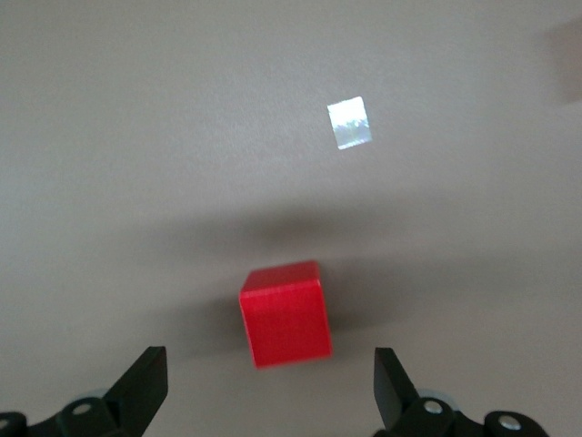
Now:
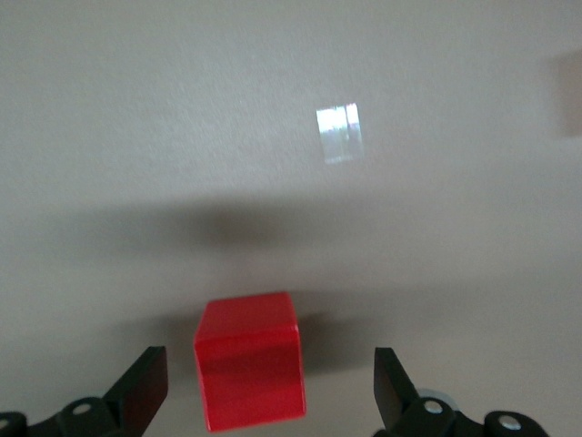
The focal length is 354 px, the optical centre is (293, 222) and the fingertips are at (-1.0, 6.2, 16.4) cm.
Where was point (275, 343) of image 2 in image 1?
[302, 296]
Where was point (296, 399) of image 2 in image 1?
[322, 340]
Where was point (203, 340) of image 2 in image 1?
[246, 296]
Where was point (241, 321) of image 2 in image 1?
[276, 281]
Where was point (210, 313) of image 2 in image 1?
[251, 277]
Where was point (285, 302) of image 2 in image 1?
[312, 266]
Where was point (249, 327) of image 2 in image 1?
[281, 284]
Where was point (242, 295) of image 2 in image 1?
[278, 264]
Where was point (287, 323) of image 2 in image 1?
[312, 280]
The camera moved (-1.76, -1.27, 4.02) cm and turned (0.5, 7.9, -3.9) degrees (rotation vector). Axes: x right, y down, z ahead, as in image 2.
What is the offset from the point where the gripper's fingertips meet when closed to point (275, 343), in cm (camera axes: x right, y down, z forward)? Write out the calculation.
In image 1: (302, 296)
Lens distortion: small
Corrected for the turn = (302, 296) rotated by (-0.5, -7.9, 3.9) degrees = (248, 299)
Shift in y = 299 - 343 = -44 px
Pixels from centre = 299 - 222 = 77 px
Depth = (focal length · move down - pixels from centre · move ahead) / shift = (354 · (-1.27) - 77 · 4.02) / (-44) = (-449.58 - 309.54) / (-44) = -759.12 / (-44) = 17.3 cm
Right of the camera = (x - centre x) · depth / focal length = (275 - 293) · 17.3 / 354 = -0.9 cm
Down from the camera = (y - centre y) · depth / focal length = (343 - 222) · 17.3 / 354 = 5.9 cm
From the fingertips = (right, down, depth) - fingertips = (-0.9, 5.9, 17.3) - (-1.0, 6.2, 16.4) = (0.1, -0.3, 0.9) cm
If I closed now, would that point be between the fingertips? maybe
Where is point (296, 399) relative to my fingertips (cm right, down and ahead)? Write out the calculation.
In image 1: (322, 340)
Lens distortion: small
Corrected for the turn = (322, 340) rotated by (-0.5, -7.9, 3.9) degrees = (265, 343)
Shift in y = 343 - 399 = -56 px
Pixels from centre = 343 - 222 = 121 px
Depth = (focal length · move down - pixels from centre · move ahead) / shift = (354 · (-1.27) - 121 · 4.02) / (-56) = (-449.58 - 486.42) / (-56) = -936 / (-56) = 16.7 cm
Right of the camera = (x - centre x) · depth / focal length = (296 - 293) · 16.7 / 354 = 0.1 cm
Down from the camera = (y - centre y) · depth / focal length = (399 - 222) · 16.7 / 354 = 8.3 cm
From the fingertips = (right, down, depth) - fingertips = (0.1, 8.3, 16.7) - (-1.0, 6.2, 16.4) = (1.1, 2.1, 0.3) cm
If I closed now, would that point be between the fingertips? no
